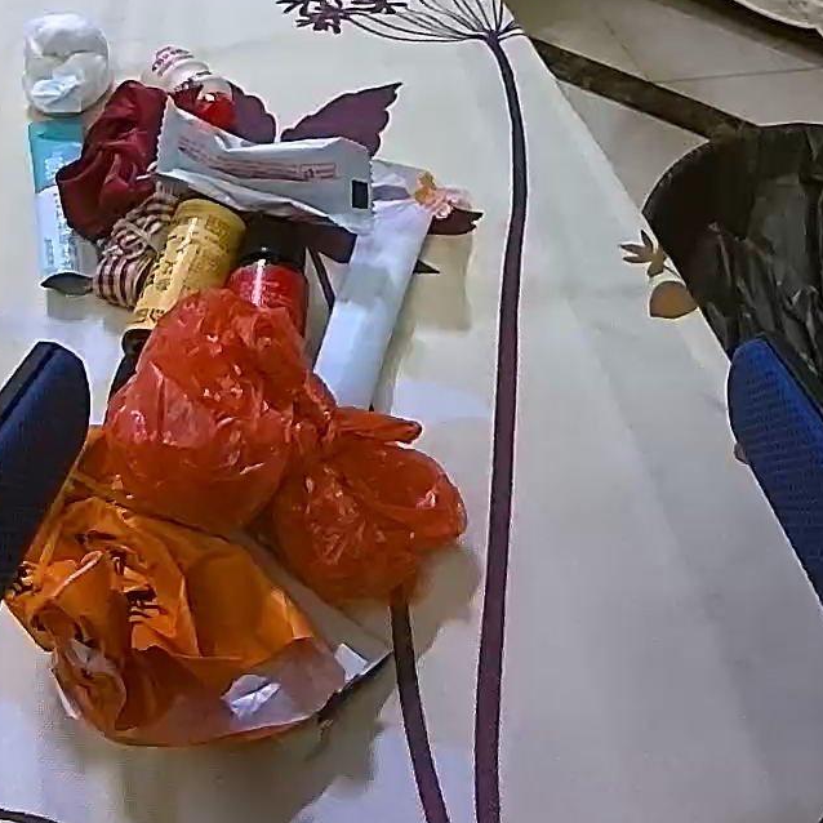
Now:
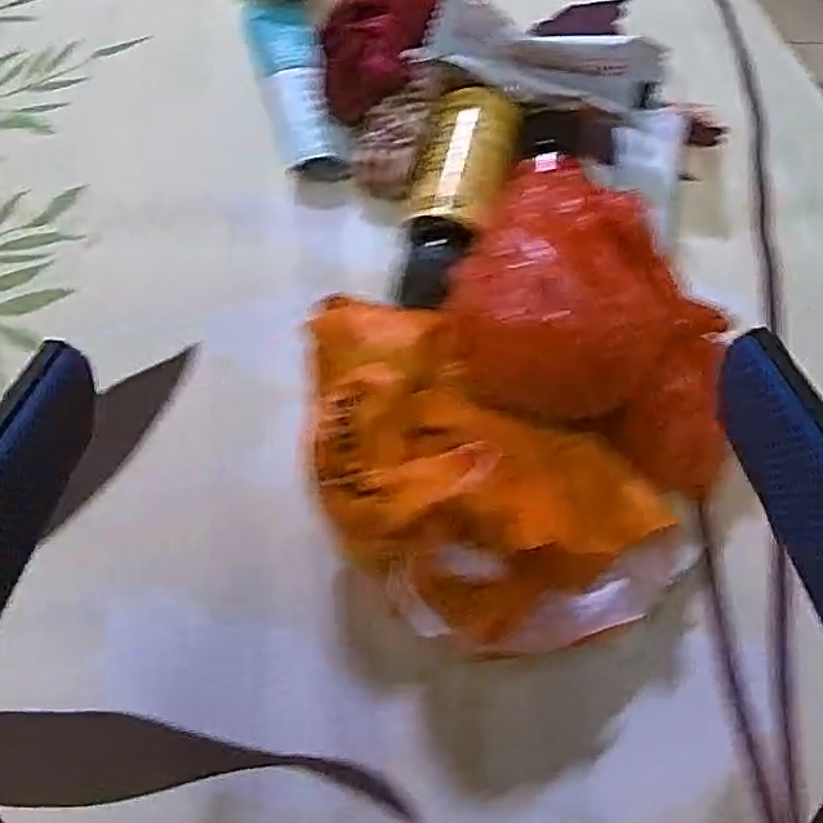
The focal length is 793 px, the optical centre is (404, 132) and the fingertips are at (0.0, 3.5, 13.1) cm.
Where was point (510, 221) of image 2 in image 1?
[152, 345]
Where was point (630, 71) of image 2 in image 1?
[339, 173]
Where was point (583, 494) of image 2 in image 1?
[226, 602]
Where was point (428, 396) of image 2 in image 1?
[93, 504]
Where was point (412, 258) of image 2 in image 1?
[120, 369]
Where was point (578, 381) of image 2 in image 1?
[194, 499]
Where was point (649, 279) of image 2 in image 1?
[290, 397]
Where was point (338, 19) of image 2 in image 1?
[95, 136]
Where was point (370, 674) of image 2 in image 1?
[73, 746]
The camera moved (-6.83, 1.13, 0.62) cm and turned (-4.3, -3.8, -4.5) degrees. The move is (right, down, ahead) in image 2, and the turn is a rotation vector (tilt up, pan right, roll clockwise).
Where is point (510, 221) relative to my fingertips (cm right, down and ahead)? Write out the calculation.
Same point in image 1: (152, 345)
Lens distortion: large, but it mostly cancels out here
With the camera's turn undone = (152, 345) rotated by (4.3, 3.8, 4.5) degrees = (199, 261)
Shift in x = 199 - 510 = -311 px
Pixels from centre = 199 - 404 = -205 px
Depth = (focal length · move right - pixels from centre · move ahead) / shift = (793 · (-6.83) - (-205) · 0.62) / (-311) = (-5416.19 - (-127.1)) / (-311) = -5289.09 / (-311) = 17.0 cm
Right of the camera = (x - centre x) · depth / focal length = (510 - 404) · 17.0 / 793 = 2.3 cm
Down from the camera = (y - centre y) · depth / focal length = (221 - 132) · 17.0 / 793 = 1.9 cm
Offset = (right, down, depth) - fingertips = (2.3, 1.9, 17.0) - (0.0, 3.5, 13.1) = (2.3, -1.6, 3.9) cm
If I closed now, would that point be between the fingertips? no
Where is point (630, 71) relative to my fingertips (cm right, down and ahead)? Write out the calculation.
Same point in image 1: (339, 173)
Lens distortion: small
With the camera's turn undone = (339, 173) rotated by (4.3, 3.8, 4.5) degrees = (391, 110)
Shift in x = 391 - 630 = -239 px
Pixels from centre = 391 - 404 = -13 px
Depth = (focal length · move right - pixels from centre · move ahead) / shift = (793 · (-6.83) - (-13) · 0.62) / (-239) = (-5416.19 - (-8.06)) / (-239) = -5408.13 / (-239) = 22.6 cm
Right of the camera ≈ 6.6 cm
Down from the camera ≈ -1.8 cm
Offset = (right, down, depth) - fingertips = (6.6, -1.8, 22.6) - (0.0, 3.5, 13.1) = (6.6, -5.3, 9.5) cm
If I closed now, would that point be between the fingertips? no
